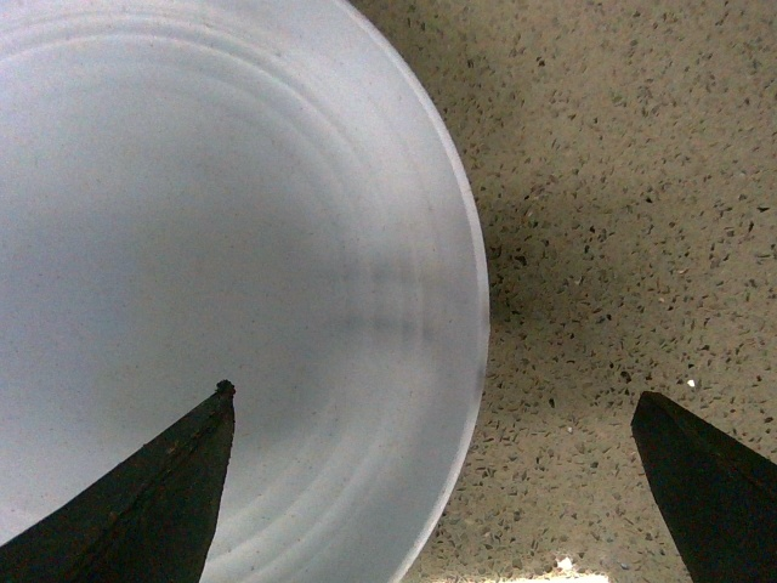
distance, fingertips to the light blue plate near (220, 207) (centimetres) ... 9.1
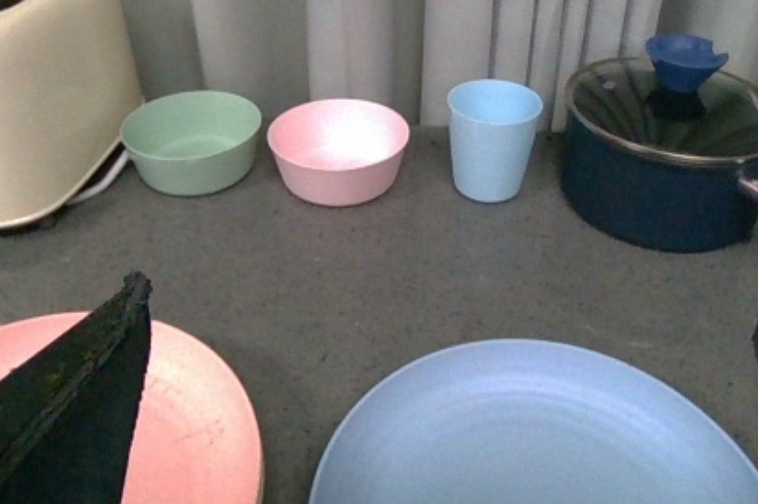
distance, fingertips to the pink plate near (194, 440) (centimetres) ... 33.4
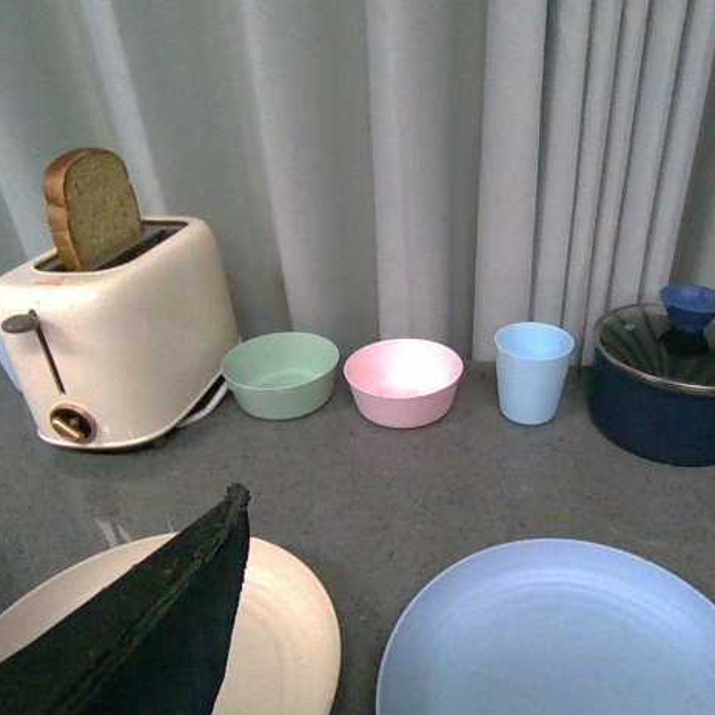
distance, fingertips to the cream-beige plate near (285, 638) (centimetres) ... 33.1
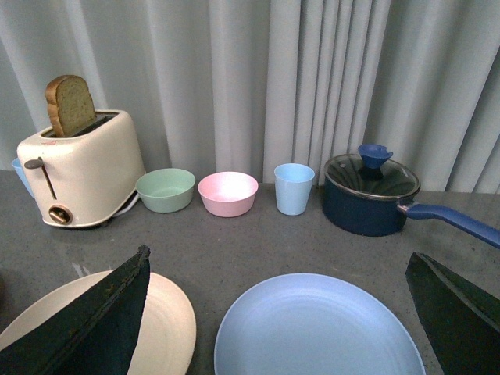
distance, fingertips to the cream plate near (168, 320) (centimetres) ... 33.2
